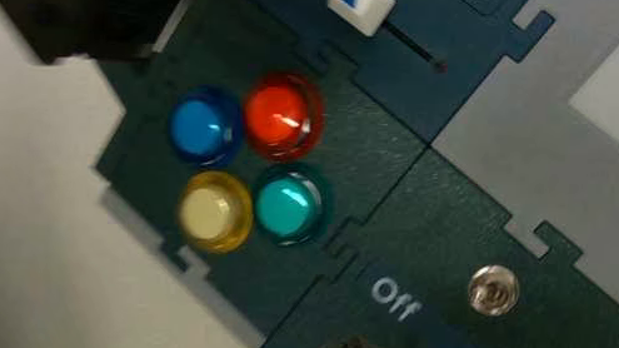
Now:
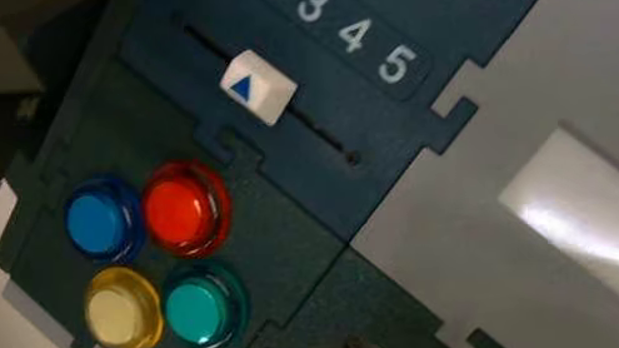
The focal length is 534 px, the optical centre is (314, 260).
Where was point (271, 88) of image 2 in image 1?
[373, 0]
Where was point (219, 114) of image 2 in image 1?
[319, 30]
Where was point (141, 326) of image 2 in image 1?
[231, 224]
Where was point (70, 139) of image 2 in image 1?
[180, 55]
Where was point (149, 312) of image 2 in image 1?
[239, 211]
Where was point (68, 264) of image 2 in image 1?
[167, 168]
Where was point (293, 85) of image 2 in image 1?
[391, 0]
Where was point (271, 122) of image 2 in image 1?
[369, 34]
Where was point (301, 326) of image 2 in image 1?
[380, 222]
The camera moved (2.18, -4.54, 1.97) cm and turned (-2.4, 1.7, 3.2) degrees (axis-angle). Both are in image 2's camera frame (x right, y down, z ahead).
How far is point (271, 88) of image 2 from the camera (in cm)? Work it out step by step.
Match in image 1: (373, 0)
Lens distortion: small
With the camera's turn undone = (373, 0) rotated by (2.4, -1.7, -3.2) degrees = (343, -30)
Shift in y = -30 - 88 = -118 px
Pixels from centre = -30 - 260 = -290 px
Depth = (focal length * move down - pixels from centre * move ahead) / shift = (534 * (-4.54) - (-290) * 1.97) / (-118) = (-2424.36 - (-571.3)) / (-118) = -1853.06 / (-118) = 15.7 cm
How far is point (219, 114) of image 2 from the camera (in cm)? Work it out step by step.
Match in image 1: (319, 30)
Lens distortion: small
With the camera's turn undone = (319, 30) rotated by (2.4, -1.7, -3.2) degrees = (289, 3)
Shift in y = 3 - 114 = -111 px
Pixels from centre = 3 - 260 = -257 px
Depth = (focal length * move down - pixels from centre * move ahead) / shift = (534 * (-4.54) - (-257) * 1.97) / (-111) = (-2424.36 - (-506.29)) / (-111) = -1918.07 / (-111) = 17.3 cm
